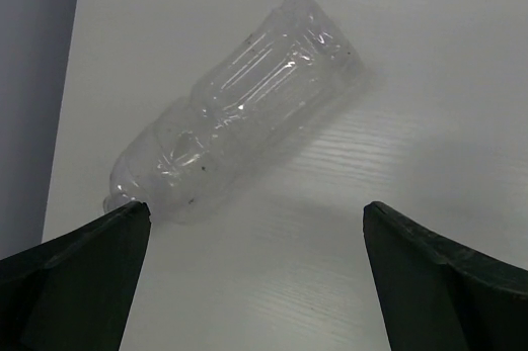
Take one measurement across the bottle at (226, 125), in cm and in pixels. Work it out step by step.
True size ~ 6.4 cm
Edge pixels: (194, 87), (255, 158)
Size in the image = sqrt((255 - 194)**2 + (158 - 87)**2) = 94 px
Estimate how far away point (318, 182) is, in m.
0.264
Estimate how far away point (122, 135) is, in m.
0.315
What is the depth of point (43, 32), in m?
0.337
